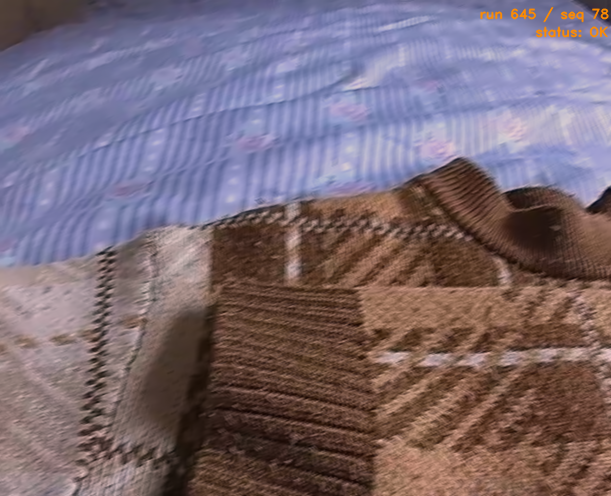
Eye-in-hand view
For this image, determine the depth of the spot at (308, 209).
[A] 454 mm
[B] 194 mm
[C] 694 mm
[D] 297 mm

[B]

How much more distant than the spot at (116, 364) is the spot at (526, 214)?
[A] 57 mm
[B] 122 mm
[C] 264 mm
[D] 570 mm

[A]

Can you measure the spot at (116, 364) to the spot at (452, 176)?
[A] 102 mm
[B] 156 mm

[B]

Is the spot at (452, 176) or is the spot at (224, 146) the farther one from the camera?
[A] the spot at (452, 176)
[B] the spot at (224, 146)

[B]

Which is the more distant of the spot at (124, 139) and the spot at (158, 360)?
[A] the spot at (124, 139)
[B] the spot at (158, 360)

[A]

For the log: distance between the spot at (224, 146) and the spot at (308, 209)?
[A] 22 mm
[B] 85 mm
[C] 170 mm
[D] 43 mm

[B]

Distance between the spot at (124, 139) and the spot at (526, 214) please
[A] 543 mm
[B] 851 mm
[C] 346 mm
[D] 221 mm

[D]

